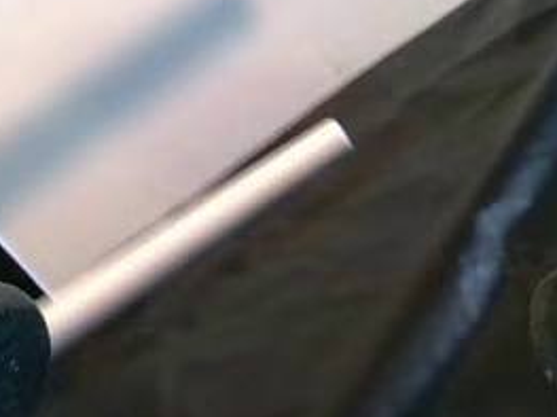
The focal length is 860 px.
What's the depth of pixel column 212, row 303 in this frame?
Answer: 51.1cm.
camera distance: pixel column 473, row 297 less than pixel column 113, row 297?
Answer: Yes.
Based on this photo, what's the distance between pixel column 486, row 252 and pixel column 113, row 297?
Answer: 27.7cm.
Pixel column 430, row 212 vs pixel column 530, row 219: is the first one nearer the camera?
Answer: No.
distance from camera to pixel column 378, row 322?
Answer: 38.1cm.
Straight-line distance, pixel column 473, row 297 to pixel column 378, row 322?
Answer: 4.6cm.
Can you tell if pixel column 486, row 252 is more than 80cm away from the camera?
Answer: No.
